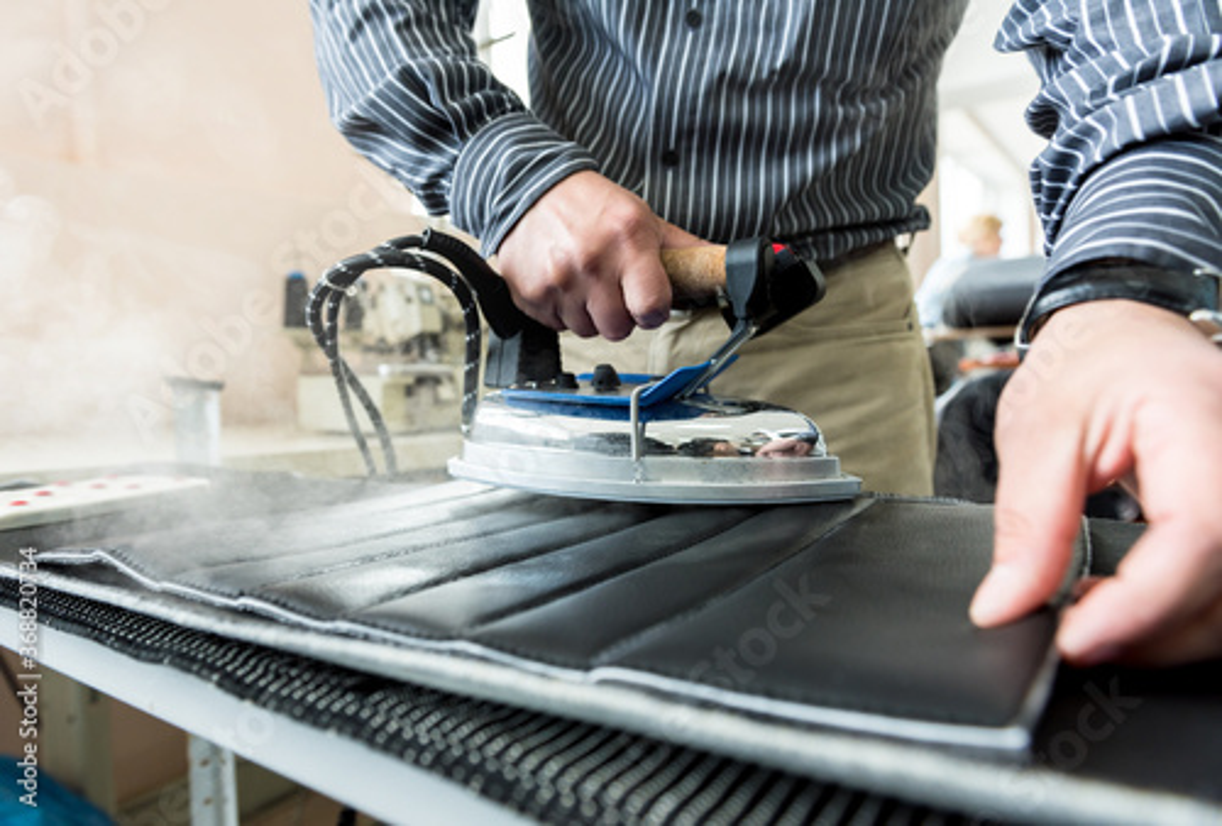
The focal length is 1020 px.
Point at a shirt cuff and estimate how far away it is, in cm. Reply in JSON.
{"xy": [509, 174], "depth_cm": 56.3}
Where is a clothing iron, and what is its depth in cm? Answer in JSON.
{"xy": [612, 404], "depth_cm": 54.8}
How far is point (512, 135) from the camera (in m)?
0.571
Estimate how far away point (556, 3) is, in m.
0.685
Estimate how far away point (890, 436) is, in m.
0.739
